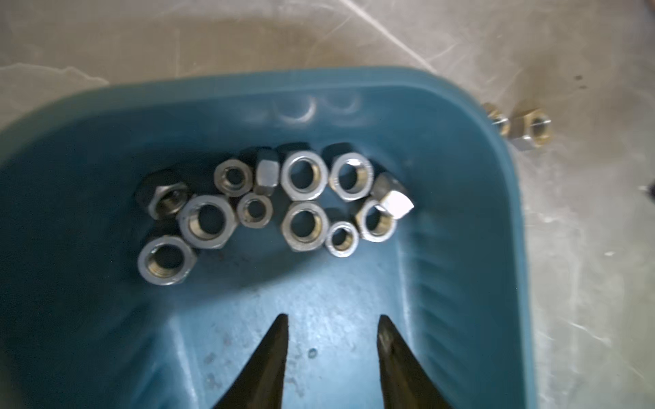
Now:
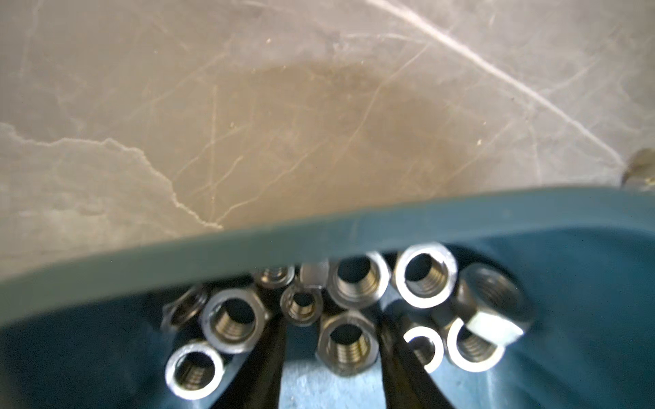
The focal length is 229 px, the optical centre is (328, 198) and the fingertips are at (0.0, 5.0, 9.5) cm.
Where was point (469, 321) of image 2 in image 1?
[383, 199]
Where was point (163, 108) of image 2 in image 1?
[129, 42]
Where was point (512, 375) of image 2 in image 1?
[412, 251]
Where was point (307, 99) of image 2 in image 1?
[259, 48]
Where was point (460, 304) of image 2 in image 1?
[376, 190]
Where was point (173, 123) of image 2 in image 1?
[138, 58]
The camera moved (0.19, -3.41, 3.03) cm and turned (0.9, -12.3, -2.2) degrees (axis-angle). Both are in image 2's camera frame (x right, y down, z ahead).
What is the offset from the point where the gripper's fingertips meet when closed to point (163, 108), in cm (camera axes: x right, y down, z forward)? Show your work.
Match in image 1: (129, 42)
Lens distortion: small, but non-square pixels can throw off triangulation
Estimated depth ≈ 9.4 cm
Right of the camera ≈ -6.8 cm
Down from the camera ≈ -3.5 cm
From the fingertips = (right, down, depth) - fingertips = (-6.8, -3.5, 9.4) - (0.0, 5.0, 9.5) = (-6.8, -8.5, -0.1) cm
Between the fingers? no
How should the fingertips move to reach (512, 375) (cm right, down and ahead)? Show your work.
Match in image 1: (412, 251)
Lens distortion: small
Without the rotation = (412, 251) rotated by (-0.9, 12.3, 2.2) degrees = (472, 266)
Disparity in y = 266 - 375 = -109 px
Pixels from centre = 266 - 198 = 68 px
Depth = (focal length * move down - pixels from centre * move ahead) / disparity = (229 * (-3.41) - 68 * 3.03) / (-109) = (-780.89 - 206.04) / (-109) = -986.93 / (-109) = 9.1 cm
Right of the camera ≈ 7.3 cm
Down from the camera ≈ 6.6 cm
From the fingertips = (right, down, depth) - fingertips = (7.3, 6.6, 9.1) - (0.0, 5.0, 9.5) = (7.3, 1.6, -0.4) cm
Between the fingers? no
